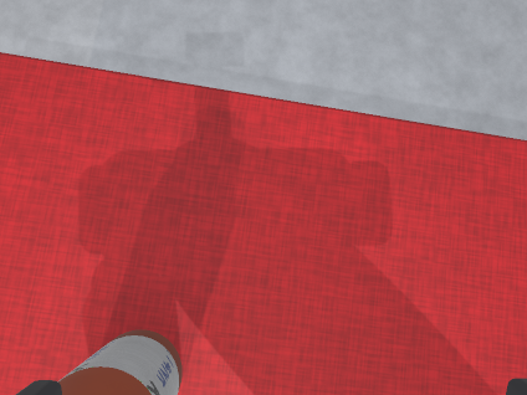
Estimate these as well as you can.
the spot at pixel (x=57, y=333) z distance from camera: 194 mm.
the bottle at (x=122, y=386) z distance from camera: 122 mm.
the spot at pixel (x=518, y=238) z distance from camera: 224 mm.
the spot at pixel (x=301, y=80) z distance from camera: 923 mm.
the spot at pixel (x=151, y=175) z distance from camera: 209 mm.
the spot at pixel (x=346, y=227) z distance from camera: 215 mm.
estimated depth of the spot at pixel (x=237, y=344): 201 mm.
measured depth of the spot at pixel (x=508, y=80): 975 mm.
